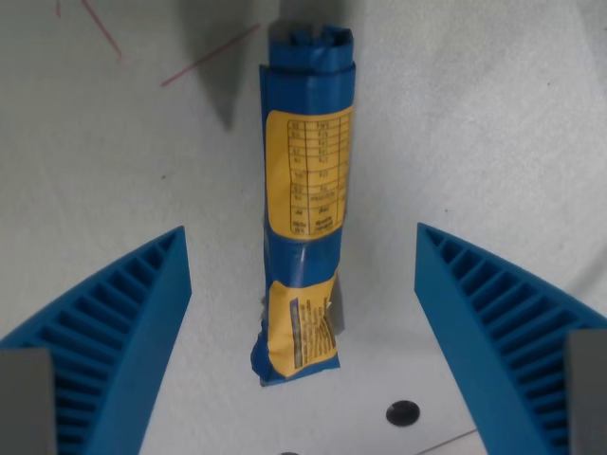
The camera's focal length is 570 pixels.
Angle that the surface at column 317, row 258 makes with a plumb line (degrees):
67
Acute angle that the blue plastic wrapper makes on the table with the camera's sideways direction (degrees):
89
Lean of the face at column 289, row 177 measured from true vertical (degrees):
64
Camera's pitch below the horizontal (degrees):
64
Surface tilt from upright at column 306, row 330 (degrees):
83
